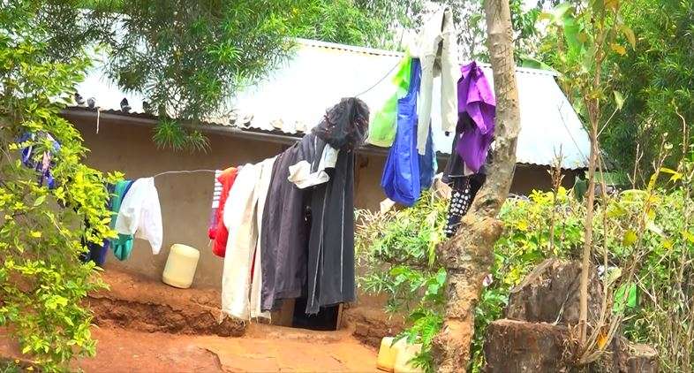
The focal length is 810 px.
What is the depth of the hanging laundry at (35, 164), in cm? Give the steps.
Opposite edges: (50, 134), (50, 188)
Actual size ≈ 36.2 cm
Apparent size = 188 − 134 = 54 px
Depth = focal length × actual size ÷ apparent size = 810 × 36.2 ÷ 54 = 543.0 cm
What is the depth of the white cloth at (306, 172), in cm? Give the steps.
Opposite edges: (289, 180), (338, 150)
Actual size ≈ 35.1 cm
Apparent size = √((338 − 289)² + (180 − 150)²) = 57 px
Depth = focal length × actual size ÷ apparent size = 810 × 35.1 ÷ 57 = 498.8 cm
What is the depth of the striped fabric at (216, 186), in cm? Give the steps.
Opposite edges: (219, 169), (215, 208)
Actual size ≈ 28.0 cm
Apparent size = √((219 − 215)² + (208 − 169)²) = 39 px
Depth = focal length × actual size ÷ apparent size = 810 × 28.0 ÷ 39 = 581.5 cm
